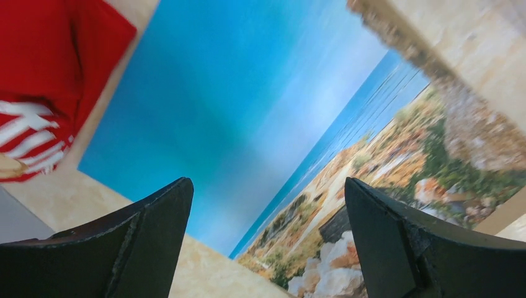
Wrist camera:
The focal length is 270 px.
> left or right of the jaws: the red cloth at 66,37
Left
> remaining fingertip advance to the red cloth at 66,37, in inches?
4.3 in
